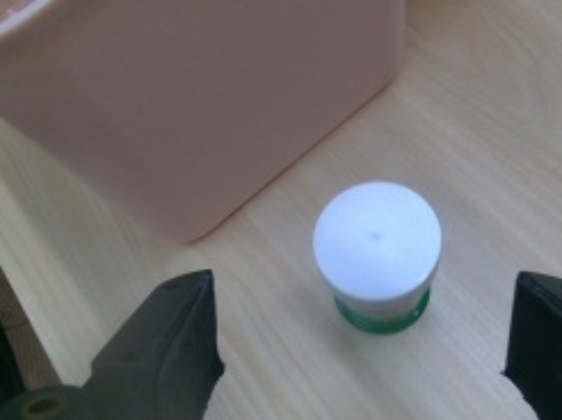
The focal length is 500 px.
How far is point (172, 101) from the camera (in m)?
0.15
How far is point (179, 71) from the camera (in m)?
0.14
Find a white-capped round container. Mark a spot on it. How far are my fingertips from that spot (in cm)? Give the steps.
Where the fingertips would meet: at (358, 302), depth ≈ 11.2 cm
White-capped round container: at (378, 227), depth ≈ 15.8 cm
Ahead = object depth - fingertip depth = 15.8 - 11.2 = 4.6 cm
Right of the fingertips ≈ 1.0 cm
Down from the fingertips ≈ -2.1 cm
Total distance = √(ahead² + right² + down²) = √(4.6² + 1.0² + (-2.1)²) = 5.2 cm
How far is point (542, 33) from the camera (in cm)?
23.6
